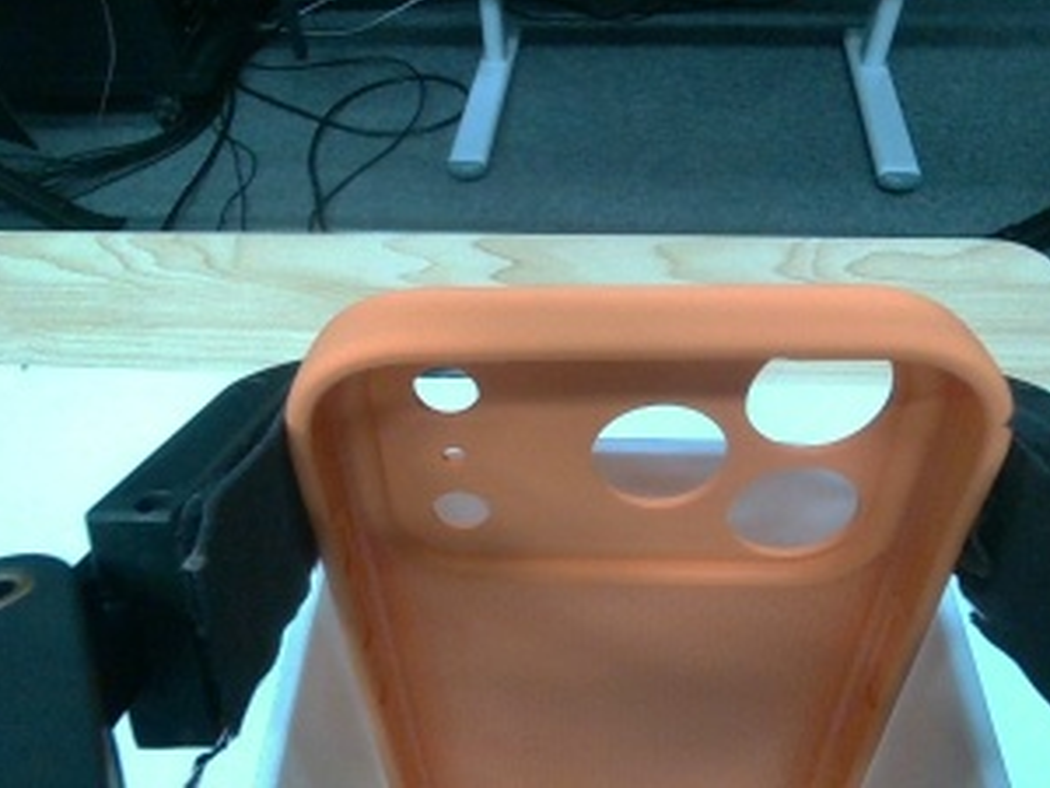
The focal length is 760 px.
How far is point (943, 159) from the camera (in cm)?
134.7
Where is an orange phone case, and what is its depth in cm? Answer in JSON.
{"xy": [617, 628], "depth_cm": 9.7}
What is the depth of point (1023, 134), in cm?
138.5
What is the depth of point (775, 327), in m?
0.073
